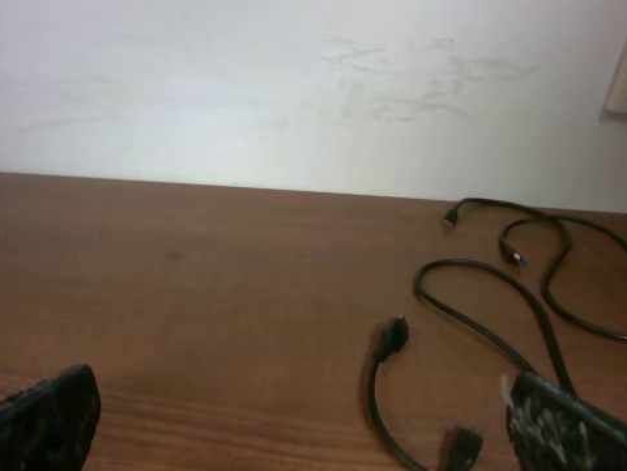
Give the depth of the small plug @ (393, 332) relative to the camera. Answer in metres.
0.363 metres
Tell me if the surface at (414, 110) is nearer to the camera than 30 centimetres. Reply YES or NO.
NO
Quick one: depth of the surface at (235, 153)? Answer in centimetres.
61.7 centimetres
